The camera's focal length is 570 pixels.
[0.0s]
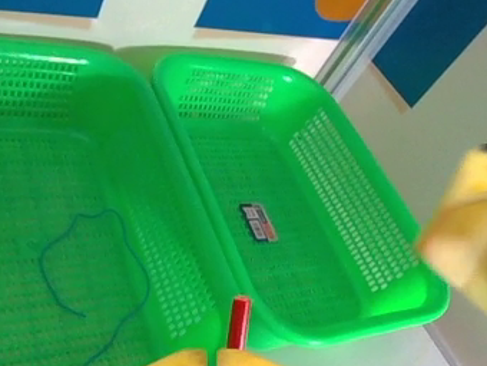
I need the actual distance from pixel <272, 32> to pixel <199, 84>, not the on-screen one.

12.7 centimeters

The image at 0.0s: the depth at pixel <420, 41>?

76.4 centimeters

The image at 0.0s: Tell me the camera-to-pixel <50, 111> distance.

60.5 centimeters

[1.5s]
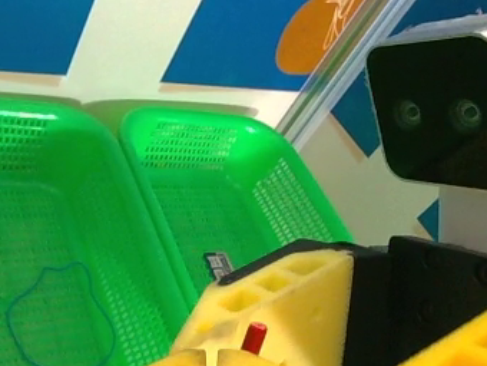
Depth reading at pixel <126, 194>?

57.9 centimeters

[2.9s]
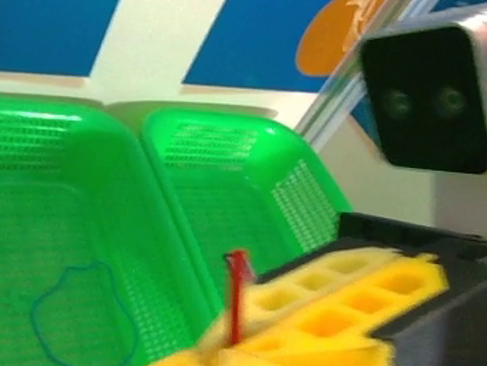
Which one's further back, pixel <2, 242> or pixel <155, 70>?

pixel <155, 70>

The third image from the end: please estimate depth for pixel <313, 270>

67.0 centimeters

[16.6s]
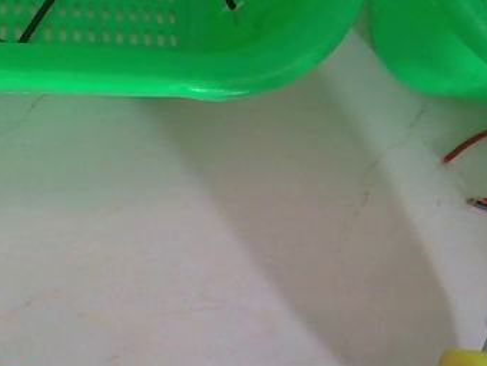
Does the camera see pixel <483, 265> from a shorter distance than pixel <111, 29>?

no

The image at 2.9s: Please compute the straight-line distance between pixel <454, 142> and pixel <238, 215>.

62.3 centimeters

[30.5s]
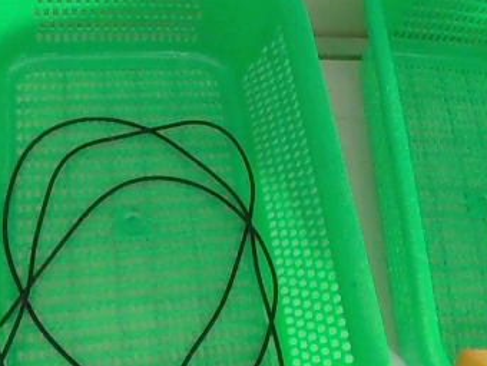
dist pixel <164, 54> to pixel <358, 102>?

18.1 centimeters

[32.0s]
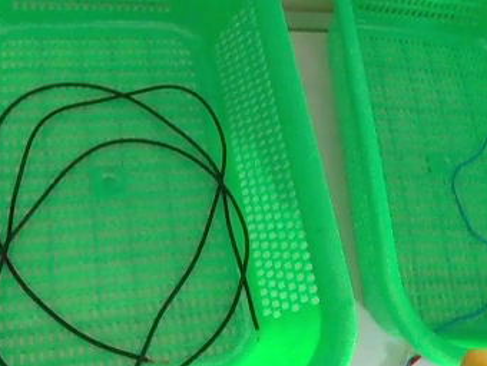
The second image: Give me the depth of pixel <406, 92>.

15.4 centimeters

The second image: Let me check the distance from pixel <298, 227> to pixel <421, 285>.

59.3 centimeters

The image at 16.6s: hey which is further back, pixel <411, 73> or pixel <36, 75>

pixel <411, 73>

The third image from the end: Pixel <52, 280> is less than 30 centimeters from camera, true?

yes

